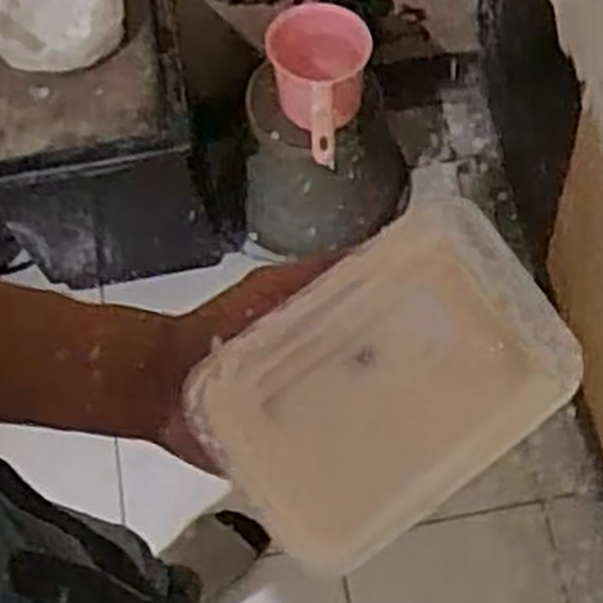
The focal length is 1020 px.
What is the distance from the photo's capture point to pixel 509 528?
4.629ft

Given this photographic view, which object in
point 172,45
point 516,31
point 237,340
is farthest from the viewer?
point 516,31

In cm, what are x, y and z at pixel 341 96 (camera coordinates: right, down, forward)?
(5.6, -27.3, 139.5)

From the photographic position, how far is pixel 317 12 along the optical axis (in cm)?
139.2

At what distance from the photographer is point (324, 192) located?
1.477m

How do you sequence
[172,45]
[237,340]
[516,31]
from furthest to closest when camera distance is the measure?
[516,31]
[172,45]
[237,340]

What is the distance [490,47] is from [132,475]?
0.849m

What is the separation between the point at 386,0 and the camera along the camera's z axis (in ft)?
5.128

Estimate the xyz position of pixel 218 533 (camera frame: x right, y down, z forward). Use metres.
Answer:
(-0.117, 0.327, 1.430)

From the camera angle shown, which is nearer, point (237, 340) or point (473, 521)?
point (237, 340)

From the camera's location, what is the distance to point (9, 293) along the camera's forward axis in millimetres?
504

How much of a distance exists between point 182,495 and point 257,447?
0.958 metres

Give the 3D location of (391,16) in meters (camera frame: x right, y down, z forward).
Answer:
(0.141, -0.440, 1.614)

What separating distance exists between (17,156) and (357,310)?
932mm

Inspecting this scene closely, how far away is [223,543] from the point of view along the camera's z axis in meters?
1.428

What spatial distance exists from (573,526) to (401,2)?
2.686 ft

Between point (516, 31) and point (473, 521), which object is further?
point (516, 31)

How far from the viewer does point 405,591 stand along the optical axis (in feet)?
4.615

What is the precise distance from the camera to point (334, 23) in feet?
4.543

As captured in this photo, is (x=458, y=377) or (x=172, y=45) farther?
(x=172, y=45)

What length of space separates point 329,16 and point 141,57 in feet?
0.824

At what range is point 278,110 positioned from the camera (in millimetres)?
1452

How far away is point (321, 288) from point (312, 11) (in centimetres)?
100.0
